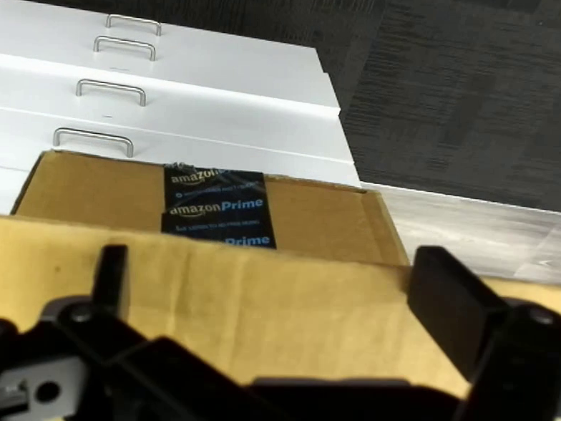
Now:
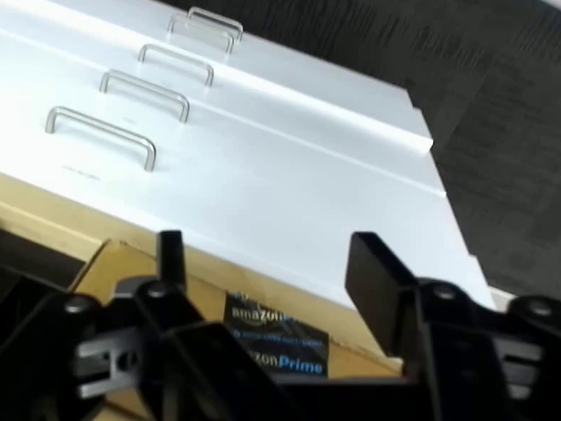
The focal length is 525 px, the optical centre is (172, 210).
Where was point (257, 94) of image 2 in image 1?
[186, 101]
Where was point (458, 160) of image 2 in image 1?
[371, 91]
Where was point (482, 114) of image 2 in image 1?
[384, 50]
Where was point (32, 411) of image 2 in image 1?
on the gripper
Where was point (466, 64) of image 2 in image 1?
[363, 9]
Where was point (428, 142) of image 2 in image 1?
[337, 110]
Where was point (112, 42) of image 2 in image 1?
[49, 79]
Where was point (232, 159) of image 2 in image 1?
hidden
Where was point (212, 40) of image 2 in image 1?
[136, 47]
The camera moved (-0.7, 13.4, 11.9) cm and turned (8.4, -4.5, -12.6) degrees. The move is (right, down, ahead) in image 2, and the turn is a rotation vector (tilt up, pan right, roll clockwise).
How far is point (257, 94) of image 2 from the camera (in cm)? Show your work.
Same point in image 1: (186, 101)
Lens distortion: small
Corrected for the turn = (186, 101) rotated by (-8.4, 4.5, 12.6) degrees = (241, 189)
Shift in y = 189 - 94 = 95 px
Pixels from centre = 189 - 210 = -21 px
Depth = (focal length × move down - pixels from centre × move ahead) / shift = (525 × 13.4 - (-21) × 11.9) / 95 = (7035 - (-249.9)) / 95 = 7284.9 / 95 = 76.7 cm
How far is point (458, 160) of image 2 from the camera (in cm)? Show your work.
Same point in image 1: (371, 91)
Lens distortion: small
Corrected for the turn = (371, 91) rotated by (-8.4, 4.5, 12.6) degrees = (429, 218)
Shift in y = 218 - 160 = 58 px
Pixels from centre = 218 - 210 = 8 px
Depth = (focal length × move down - pixels from centre × move ahead) / shift = (525 × 13.4 - 8 × 11.9) / 58 = (7035 - 95.2) / 58 = 6939.8 / 58 = 119.7 cm
